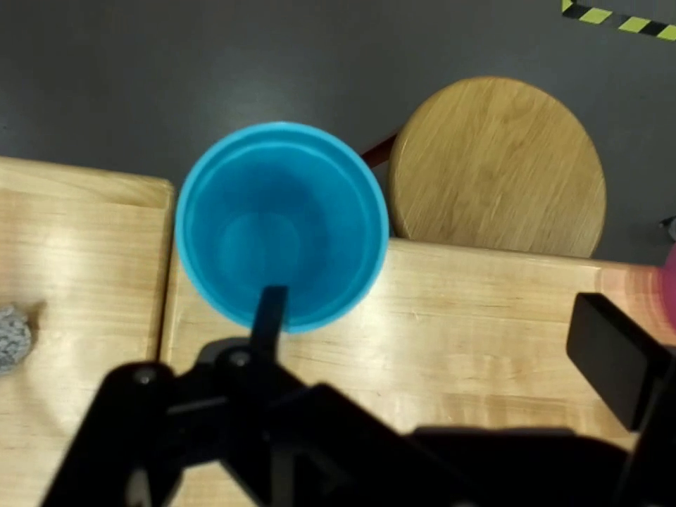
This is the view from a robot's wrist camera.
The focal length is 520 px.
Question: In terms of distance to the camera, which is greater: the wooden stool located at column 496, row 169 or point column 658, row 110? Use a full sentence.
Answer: When the wooden stool located at column 496, row 169 and point column 658, row 110 are compared by camera distance, the farther is point column 658, row 110.

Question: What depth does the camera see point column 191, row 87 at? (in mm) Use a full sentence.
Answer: Relative to the camera, point column 191, row 87 sits at a depth of 1351 mm.

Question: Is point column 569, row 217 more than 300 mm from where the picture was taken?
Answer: yes

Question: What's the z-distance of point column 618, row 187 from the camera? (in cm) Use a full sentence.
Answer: The estimated depth of point column 618, row 187 from the camera is 159.5 cm.

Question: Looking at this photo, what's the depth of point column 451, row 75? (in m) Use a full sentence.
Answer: The z-distance from the camera to point column 451, row 75 is 1.507 m.

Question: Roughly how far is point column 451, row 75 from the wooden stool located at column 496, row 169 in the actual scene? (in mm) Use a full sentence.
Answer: The 3D distance between point column 451, row 75 and the wooden stool located at column 496, row 169 comes to 888 mm.

